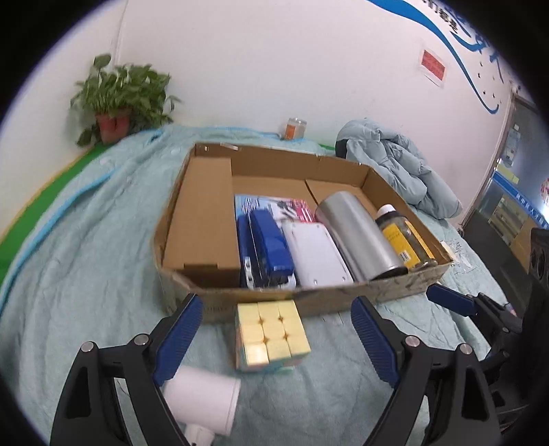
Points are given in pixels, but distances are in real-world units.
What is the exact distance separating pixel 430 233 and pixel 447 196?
32.4cm

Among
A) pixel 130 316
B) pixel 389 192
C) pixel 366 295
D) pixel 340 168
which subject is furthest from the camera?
pixel 340 168

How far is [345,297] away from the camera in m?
0.217

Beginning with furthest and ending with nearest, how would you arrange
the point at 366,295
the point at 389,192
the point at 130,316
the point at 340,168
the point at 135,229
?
1. the point at 340,168
2. the point at 389,192
3. the point at 135,229
4. the point at 366,295
5. the point at 130,316

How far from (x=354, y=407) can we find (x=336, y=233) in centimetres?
21.8

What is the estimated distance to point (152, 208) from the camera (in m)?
0.316

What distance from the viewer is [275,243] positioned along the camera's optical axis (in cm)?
19.5

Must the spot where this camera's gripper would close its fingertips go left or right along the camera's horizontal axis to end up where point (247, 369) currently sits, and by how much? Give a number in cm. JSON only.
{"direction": "left", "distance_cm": 2.4}

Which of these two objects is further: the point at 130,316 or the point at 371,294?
the point at 371,294

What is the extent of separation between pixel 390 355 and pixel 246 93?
933 mm

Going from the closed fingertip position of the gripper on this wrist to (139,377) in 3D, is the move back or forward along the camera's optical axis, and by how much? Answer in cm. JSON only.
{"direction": "back", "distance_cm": 8.4}

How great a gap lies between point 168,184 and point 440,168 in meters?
1.733

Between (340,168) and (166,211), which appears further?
(340,168)

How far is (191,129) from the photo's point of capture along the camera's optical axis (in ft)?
2.156

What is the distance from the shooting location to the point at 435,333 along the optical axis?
0.771 ft

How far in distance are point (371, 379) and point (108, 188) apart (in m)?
0.506

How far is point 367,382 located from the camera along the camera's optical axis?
0.179 meters

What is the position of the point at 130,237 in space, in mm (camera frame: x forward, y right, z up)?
(260, -215, -1)

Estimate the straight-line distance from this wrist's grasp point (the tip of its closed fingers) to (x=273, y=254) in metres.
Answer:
0.057

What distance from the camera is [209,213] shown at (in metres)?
0.238

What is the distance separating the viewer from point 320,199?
439 mm

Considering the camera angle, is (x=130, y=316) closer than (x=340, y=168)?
Yes

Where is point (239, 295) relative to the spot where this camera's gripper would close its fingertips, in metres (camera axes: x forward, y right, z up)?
(0.042, -0.031, -0.015)

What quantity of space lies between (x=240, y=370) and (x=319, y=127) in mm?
990

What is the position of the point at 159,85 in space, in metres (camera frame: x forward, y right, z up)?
(0.530, -0.422, 0.550)

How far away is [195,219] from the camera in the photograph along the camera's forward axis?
0.743ft

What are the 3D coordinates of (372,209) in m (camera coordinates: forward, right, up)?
(0.463, 0.231, 0.065)
